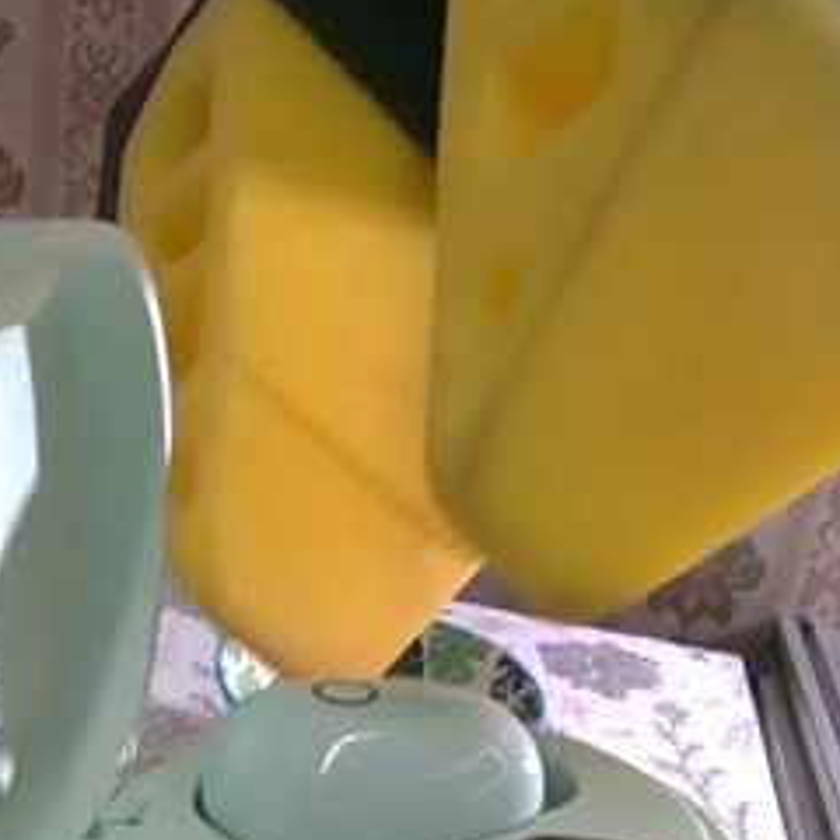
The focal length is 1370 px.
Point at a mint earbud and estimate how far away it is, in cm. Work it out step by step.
Pixel: (369, 771)
Endpoints: (201, 777), (544, 777)
Span in the image = 544 − 201 = 343 px
Real span ≈ 2.1 cm
Distance = focal length × real span / span in the image = 1370 × 2.1 / 343 = 8.4 cm
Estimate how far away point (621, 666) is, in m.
0.661
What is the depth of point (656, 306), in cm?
7.8
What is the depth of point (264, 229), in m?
0.113
